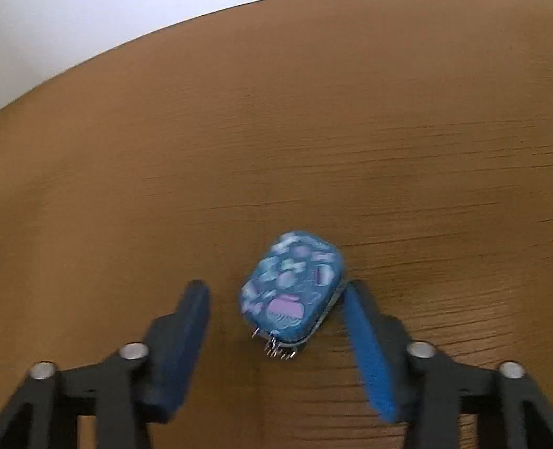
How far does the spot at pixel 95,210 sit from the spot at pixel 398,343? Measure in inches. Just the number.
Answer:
8
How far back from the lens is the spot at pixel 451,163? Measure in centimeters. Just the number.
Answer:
14
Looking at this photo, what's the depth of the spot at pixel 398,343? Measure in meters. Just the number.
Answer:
0.08
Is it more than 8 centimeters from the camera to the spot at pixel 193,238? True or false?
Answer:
true
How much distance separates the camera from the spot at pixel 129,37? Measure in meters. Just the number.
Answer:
0.32
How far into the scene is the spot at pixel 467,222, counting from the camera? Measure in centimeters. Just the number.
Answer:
13
